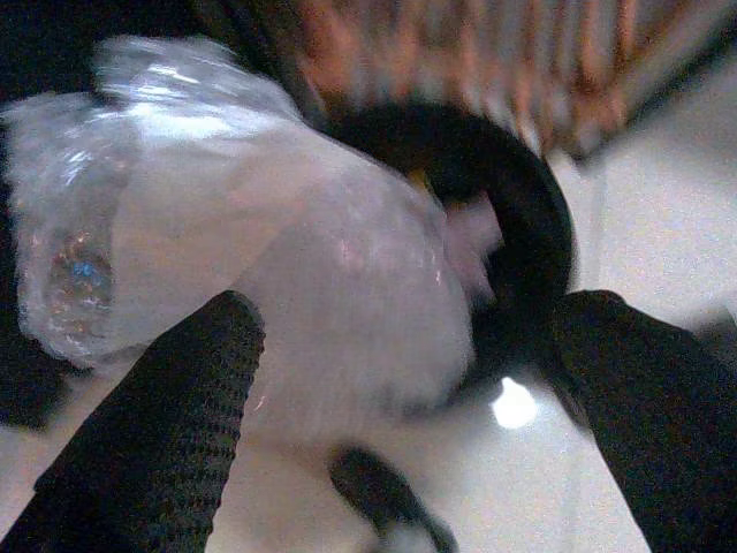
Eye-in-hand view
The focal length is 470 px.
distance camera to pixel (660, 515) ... 6.4 cm
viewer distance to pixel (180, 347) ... 7.8 cm
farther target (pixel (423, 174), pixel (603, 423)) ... pixel (423, 174)
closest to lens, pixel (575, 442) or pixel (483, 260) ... pixel (483, 260)
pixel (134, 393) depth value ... 6.8 cm
